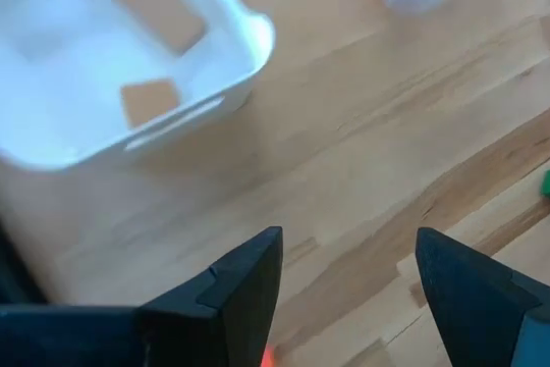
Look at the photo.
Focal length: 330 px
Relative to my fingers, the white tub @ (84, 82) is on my left.
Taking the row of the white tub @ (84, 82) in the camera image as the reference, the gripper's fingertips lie below it.
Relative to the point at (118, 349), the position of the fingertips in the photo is higher.
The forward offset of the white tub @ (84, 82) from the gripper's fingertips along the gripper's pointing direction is 13.6cm.
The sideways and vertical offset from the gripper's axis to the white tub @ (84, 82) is 17.5cm left and 4.6cm up.
